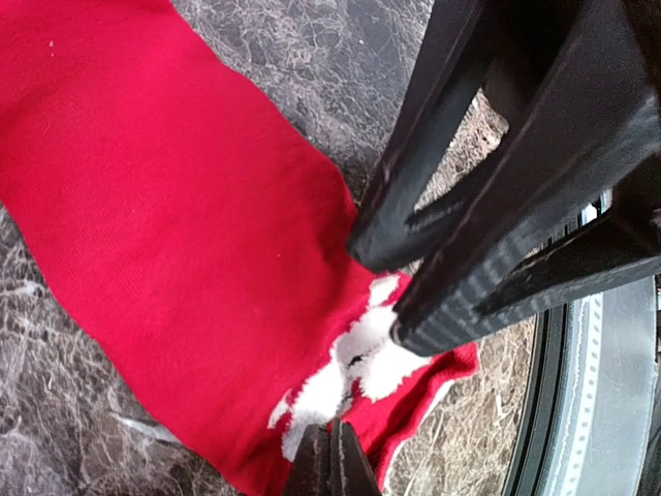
gap fingertips the red fabric sock at column 182, row 219 (meters):
0.070
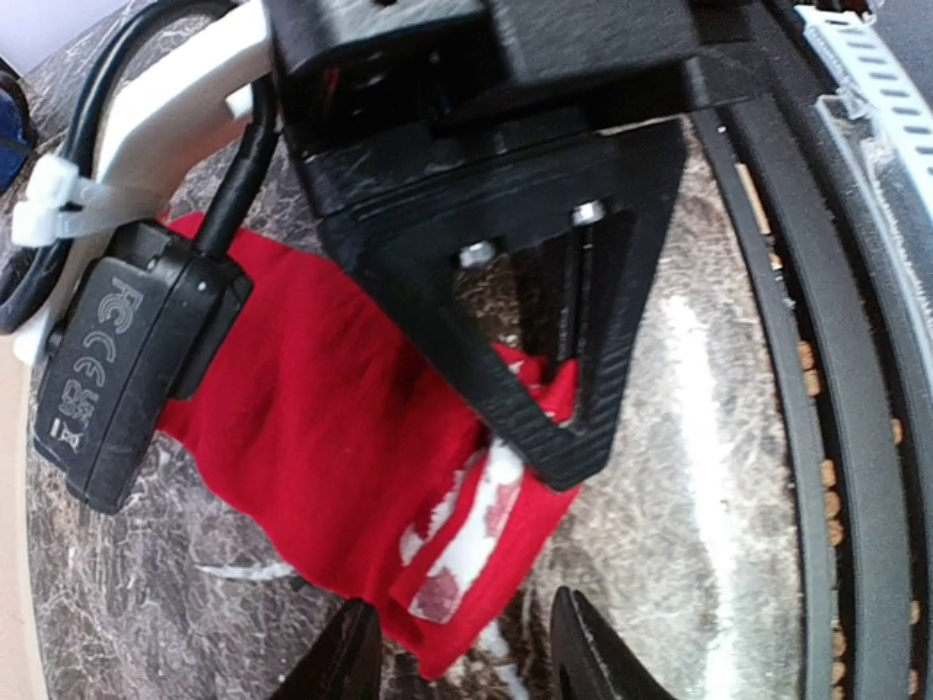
gap fingertips the red fabric sock at column 322, row 426 (meters):
0.067
